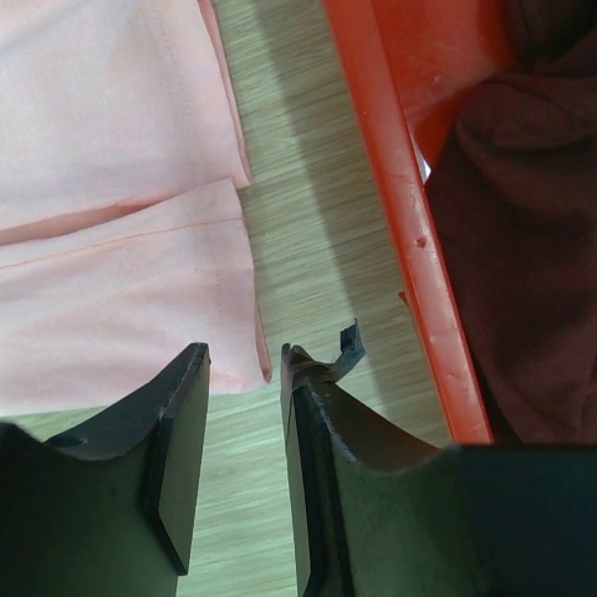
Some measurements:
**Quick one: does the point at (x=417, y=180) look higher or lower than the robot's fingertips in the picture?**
higher

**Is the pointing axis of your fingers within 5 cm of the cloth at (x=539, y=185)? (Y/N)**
N

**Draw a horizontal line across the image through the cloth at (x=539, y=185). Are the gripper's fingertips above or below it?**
below

